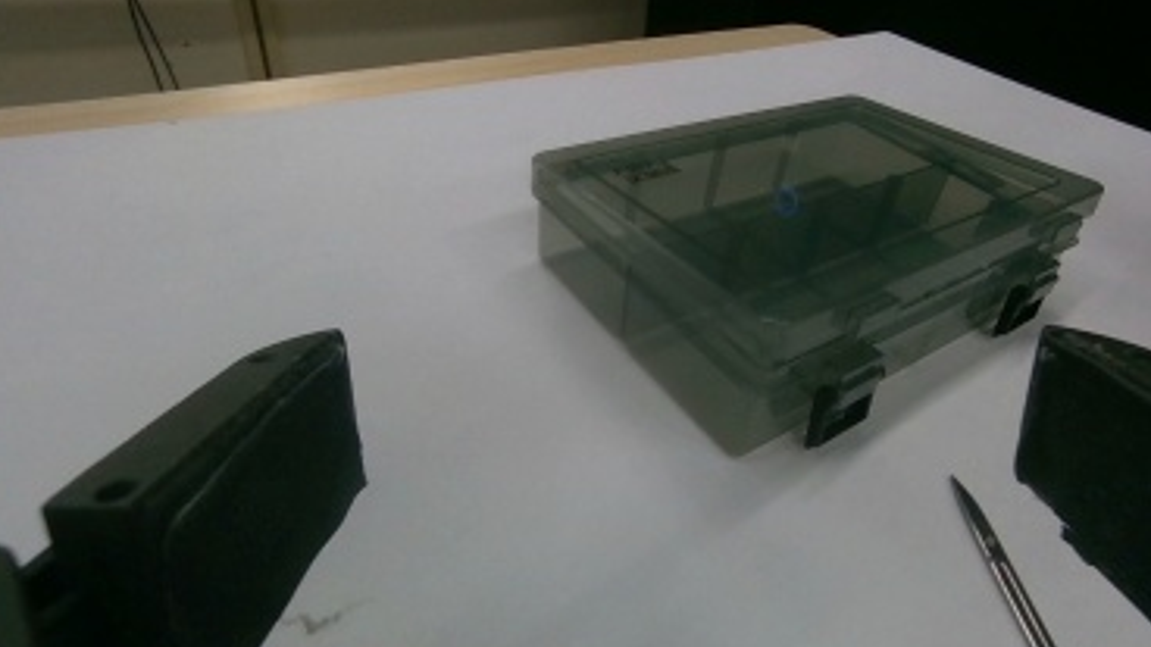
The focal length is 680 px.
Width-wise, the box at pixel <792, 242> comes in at 198 millimetres.
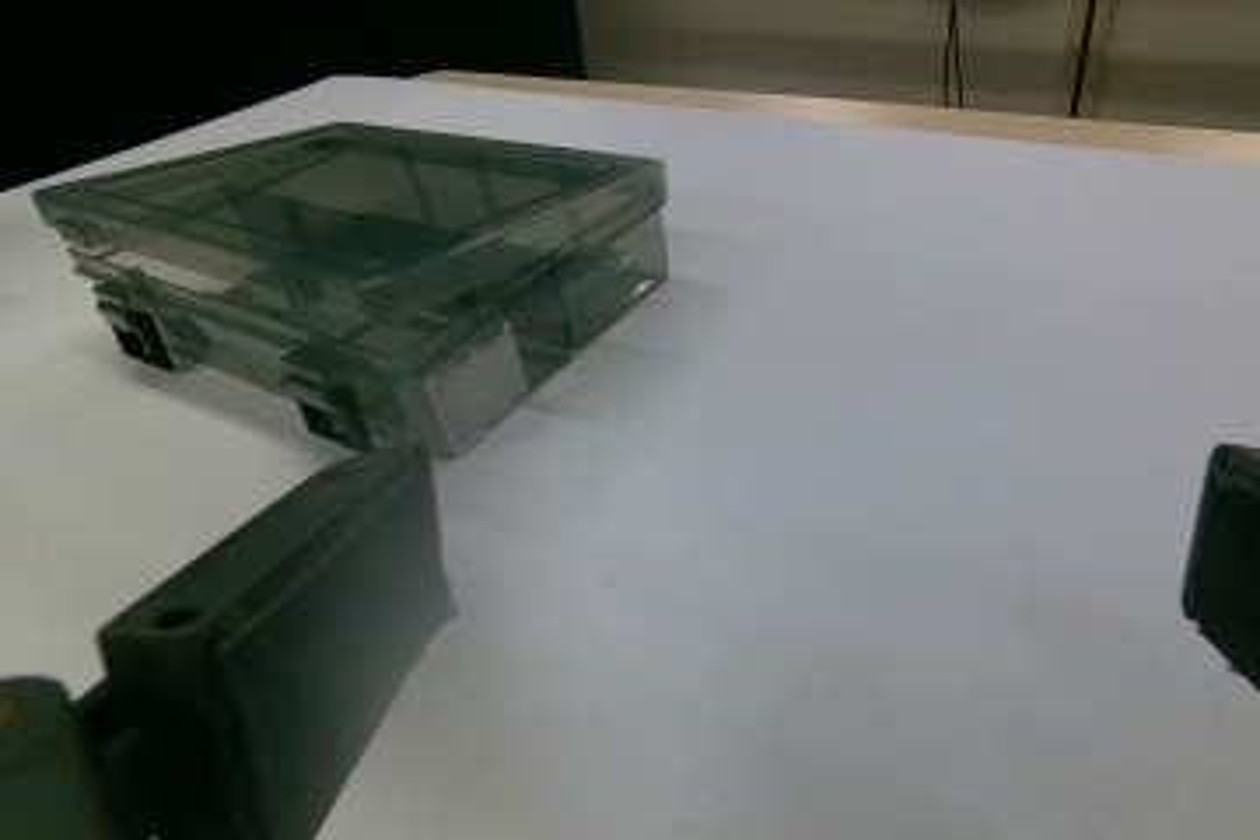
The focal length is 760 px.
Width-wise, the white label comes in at 32 millimetres.
